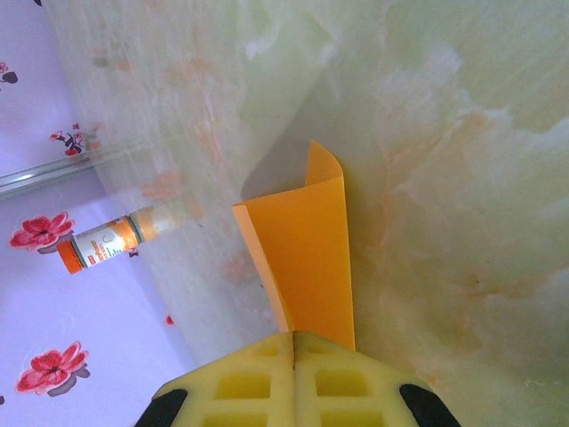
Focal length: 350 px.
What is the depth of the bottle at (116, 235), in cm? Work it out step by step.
Physical size ≈ 5.0 cm
Opposite edges: (110, 221), (123, 250)
Apparent size = sqrt((123 - 110)^2 + (250 - 221)^2) = 32 px
Distance = focal length * physical size / apparent size = 350 * 5.0 / 32 = 54.7 cm
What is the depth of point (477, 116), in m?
0.06
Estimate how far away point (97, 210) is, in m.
0.77
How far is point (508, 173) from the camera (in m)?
0.06
